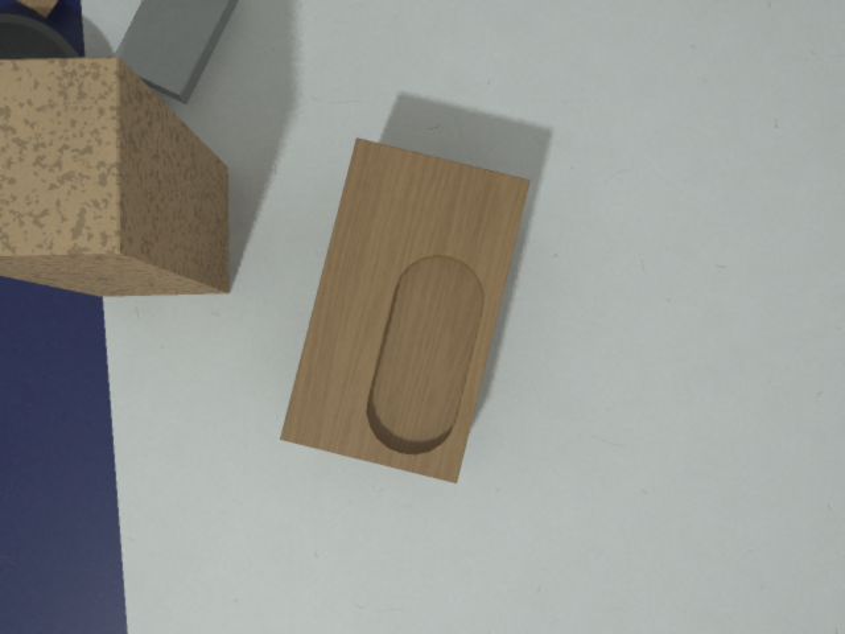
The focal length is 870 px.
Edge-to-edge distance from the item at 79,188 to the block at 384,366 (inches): 2.2
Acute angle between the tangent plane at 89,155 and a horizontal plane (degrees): 0
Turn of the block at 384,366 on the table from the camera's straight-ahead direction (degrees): 15
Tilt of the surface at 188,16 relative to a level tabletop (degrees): 0
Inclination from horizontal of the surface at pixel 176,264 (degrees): 90
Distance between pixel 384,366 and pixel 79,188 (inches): 6.2
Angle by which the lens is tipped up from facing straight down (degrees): 3
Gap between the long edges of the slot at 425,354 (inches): 1.6
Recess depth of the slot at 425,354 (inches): 0.4
